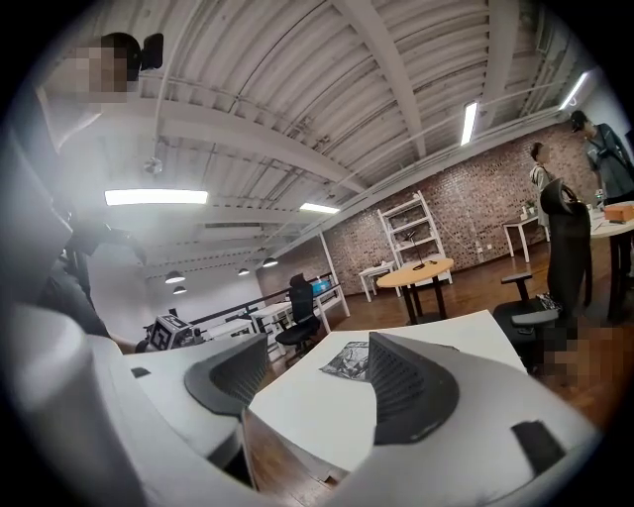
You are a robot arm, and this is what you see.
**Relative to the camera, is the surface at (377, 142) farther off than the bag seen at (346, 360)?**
Yes.

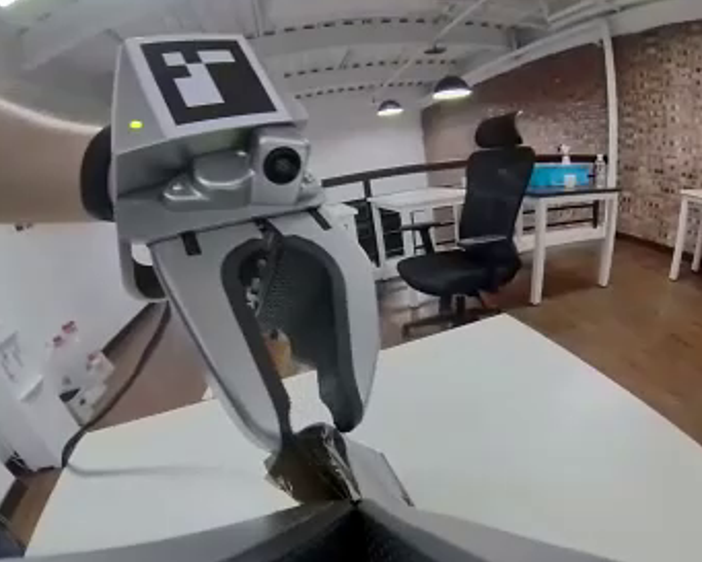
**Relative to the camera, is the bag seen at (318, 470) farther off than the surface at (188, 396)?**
No.

